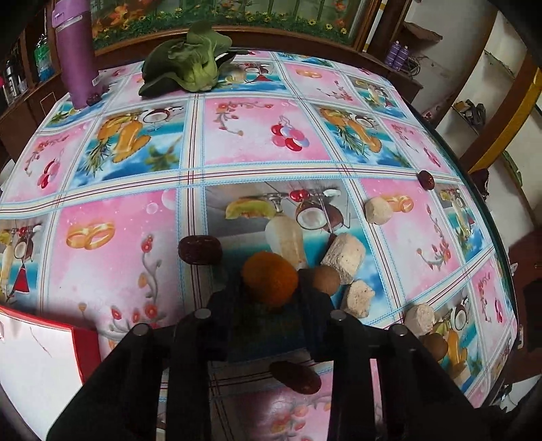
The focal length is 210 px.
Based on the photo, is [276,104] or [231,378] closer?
[231,378]

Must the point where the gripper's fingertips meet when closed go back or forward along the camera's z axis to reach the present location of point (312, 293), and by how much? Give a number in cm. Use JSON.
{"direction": "back", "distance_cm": 4.3}

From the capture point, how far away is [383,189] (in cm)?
19.5

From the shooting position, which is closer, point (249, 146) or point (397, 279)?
point (397, 279)

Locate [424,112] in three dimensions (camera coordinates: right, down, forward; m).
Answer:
(1.061, -0.753, 0.966)

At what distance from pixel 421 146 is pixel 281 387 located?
409mm

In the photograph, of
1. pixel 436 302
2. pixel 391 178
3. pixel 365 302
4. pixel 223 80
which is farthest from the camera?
pixel 223 80

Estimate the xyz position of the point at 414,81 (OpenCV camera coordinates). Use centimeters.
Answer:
(106.2, -103.3, 96.2)

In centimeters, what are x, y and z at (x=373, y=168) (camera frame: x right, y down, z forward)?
(11.8, -6.2, 20.9)

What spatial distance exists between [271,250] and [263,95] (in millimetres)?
222

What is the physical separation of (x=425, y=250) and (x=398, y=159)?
0.444 ft

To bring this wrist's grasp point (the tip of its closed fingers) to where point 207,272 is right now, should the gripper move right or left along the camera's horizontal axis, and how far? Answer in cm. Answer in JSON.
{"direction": "left", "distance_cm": 3.8}

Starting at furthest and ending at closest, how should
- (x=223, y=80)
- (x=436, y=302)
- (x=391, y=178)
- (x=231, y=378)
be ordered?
(x=223, y=80) → (x=391, y=178) → (x=436, y=302) → (x=231, y=378)

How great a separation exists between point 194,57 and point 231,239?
8.76 inches

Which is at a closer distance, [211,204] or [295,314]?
[295,314]

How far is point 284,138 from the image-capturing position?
0.203m

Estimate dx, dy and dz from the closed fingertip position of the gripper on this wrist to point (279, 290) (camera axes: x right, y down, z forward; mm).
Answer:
(6, -2, -33)

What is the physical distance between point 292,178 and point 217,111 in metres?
0.125

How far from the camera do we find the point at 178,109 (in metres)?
0.206

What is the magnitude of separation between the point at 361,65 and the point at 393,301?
1447 millimetres

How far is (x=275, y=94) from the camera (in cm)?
25.6

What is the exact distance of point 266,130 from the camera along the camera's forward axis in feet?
0.673

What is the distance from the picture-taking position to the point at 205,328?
0.067m

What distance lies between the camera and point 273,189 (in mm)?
166

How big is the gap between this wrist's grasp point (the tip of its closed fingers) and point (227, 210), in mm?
56

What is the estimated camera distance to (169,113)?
0.200 metres

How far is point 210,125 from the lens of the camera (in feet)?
0.644
